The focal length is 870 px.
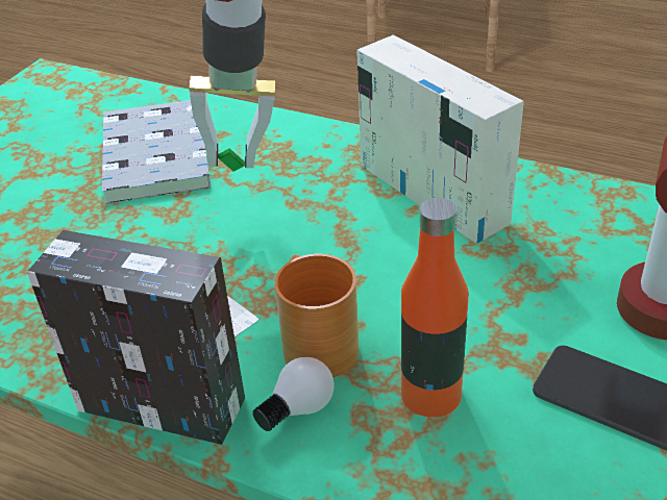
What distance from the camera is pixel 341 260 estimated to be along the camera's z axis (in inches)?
34.29

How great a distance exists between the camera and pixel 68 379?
2.744ft

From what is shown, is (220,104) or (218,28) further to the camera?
(220,104)

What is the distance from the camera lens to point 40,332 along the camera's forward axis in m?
0.96

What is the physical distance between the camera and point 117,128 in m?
1.24

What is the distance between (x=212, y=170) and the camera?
118.2 centimetres

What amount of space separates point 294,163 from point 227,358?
44.2cm

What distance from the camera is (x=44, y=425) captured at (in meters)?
1.77

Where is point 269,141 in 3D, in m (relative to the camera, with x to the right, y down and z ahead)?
(-0.091, -0.154, 1.231)

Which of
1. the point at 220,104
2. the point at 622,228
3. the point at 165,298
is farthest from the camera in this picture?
the point at 220,104

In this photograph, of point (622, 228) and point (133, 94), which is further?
point (133, 94)

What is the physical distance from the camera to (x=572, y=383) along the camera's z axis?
2.800ft

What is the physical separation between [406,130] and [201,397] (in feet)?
1.43

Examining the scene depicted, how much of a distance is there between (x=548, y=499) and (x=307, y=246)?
16.65 inches

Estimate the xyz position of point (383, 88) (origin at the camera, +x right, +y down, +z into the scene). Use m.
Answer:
(0.060, -0.196, 1.052)

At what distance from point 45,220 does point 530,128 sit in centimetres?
172.4

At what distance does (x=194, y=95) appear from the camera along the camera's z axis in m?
0.94

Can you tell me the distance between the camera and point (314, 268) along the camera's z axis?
35.02 inches

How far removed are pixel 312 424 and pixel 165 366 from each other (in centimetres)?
16.0

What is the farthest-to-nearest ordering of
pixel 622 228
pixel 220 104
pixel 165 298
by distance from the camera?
1. pixel 220 104
2. pixel 622 228
3. pixel 165 298

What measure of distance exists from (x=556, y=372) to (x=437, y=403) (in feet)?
0.43

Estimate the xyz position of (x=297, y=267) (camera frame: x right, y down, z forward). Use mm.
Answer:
(-36, 17, 882)
